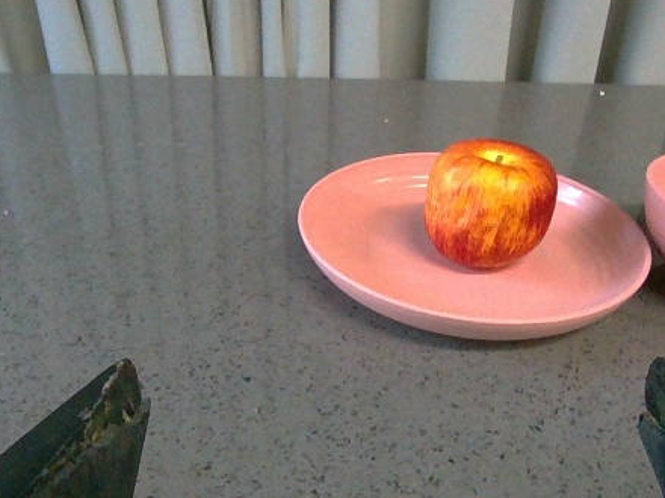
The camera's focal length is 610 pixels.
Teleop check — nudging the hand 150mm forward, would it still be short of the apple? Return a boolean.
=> true
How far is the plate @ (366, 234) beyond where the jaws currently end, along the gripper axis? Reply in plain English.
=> About 244mm.
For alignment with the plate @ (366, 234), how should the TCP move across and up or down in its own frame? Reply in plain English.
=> It's 15mm right and 112mm down in the gripper's frame.
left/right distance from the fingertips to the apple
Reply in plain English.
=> Just about 72mm right.
